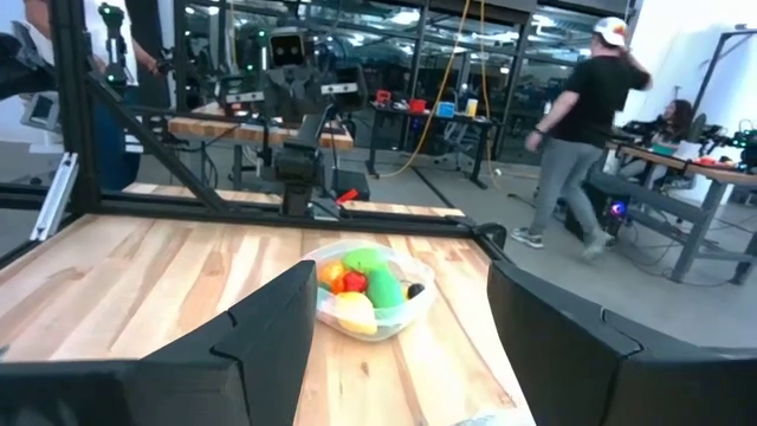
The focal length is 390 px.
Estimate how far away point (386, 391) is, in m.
0.385
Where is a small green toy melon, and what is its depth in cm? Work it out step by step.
Pixel: (385, 294)
Edge pixels: (368, 288), (402, 288)
Span in the image = 402 - 368 = 34 px
Real span ≈ 4.2 cm
Depth = focal length · real span / span in the image = 390 · 4.2 / 34 = 48.2 cm
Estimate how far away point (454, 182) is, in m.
4.491
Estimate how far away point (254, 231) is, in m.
0.687
